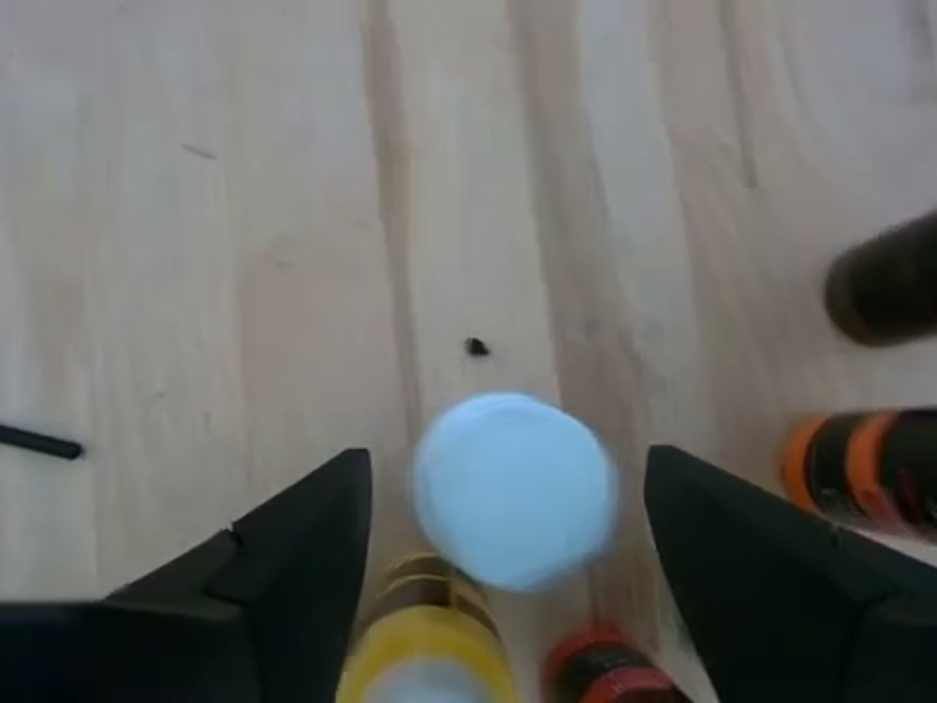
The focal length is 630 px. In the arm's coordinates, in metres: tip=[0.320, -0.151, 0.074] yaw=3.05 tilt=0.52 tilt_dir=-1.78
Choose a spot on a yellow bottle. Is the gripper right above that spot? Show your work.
Yellow bottle: pixel (424, 625)
Where the gripper would land: (464, 468)
Offset right in the image ≈ -0.014 m
Offset up in the image ≈ -0.027 m
Image right, in the arm's axes = (cos(yaw), sin(yaw)) = (cos(3.05), sin(3.05)) = (-0.996, 0.091)
Image up, in the arm's axes = (-sin(yaw), cos(yaw)) = (-0.091, -0.996)
Move = offset right * image right + offset up * image up = -0.014 * (-0.996, 0.091) + (-0.027) * (-0.091, -0.996) = (0.016, 0.026) m
Goal = tip + move = (0.320, -0.151) + (0.016, 0.026) = (0.336, -0.125) m
Distance to move = sqrt(0.016^2 + 0.026^2) = 0.031 m
Lined up (within 0.02 m)? 0.031 >= 0.02, so no
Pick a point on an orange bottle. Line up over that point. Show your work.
Orange bottle: pixel (930, 469)
Where the gripper would land: (464, 468)
Offset right in the image ≈ 0.092 m
Offset up in the image ≈ -0.001 m
Image right, in the arm's axes = (cos(yaw), sin(yaw)) = (cos(3.05), sin(3.05)) = (-0.996, 0.091)
Image up, in the arm's axes = (-sin(yaw), cos(yaw)) = (-0.091, -0.996)
Move = offset right * image right + offset up * image up = 0.092 * (-0.996, 0.091) + (-0.001) * (-0.091, -0.996) = (-0.092, 0.009) m
Goal = tip + move = (0.320, -0.151) + (-0.092, 0.009) = (0.228, -0.142) m
Distance to move = sqrt((-0.092)^2 + 0.009^2) = 0.092 m
Lined up already (within 0.02 m)? 0.092 >= 0.02, so no
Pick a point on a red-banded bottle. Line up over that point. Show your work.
Red-banded bottle: pixel (610, 670)
Where the gripper would land: (464, 468)
Offset right in the image ≈ 0.033 m
Offset up in the image ≈ -0.049 m
Image right, in the arm's axes = (cos(yaw), sin(yaw)) = (cos(3.05), sin(3.05)) = (-0.996, 0.091)
Image up, in the arm's axes = (-sin(yaw), cos(yaw)) = (-0.091, -0.996)
Move = offset right * image right + offset up * image up = 0.033 * (-0.996, 0.091) + (-0.049) * (-0.091, -0.996) = (-0.028, 0.052) m
Goal = tip + move = (0.320, -0.151) + (-0.028, 0.052) = (0.292, -0.099) m
Distance to move = sqrt((-0.028)^2 + 0.052^2) = 0.059 m
Lined up already (within 0.02 m)? 0.059 >= 0.02, so no
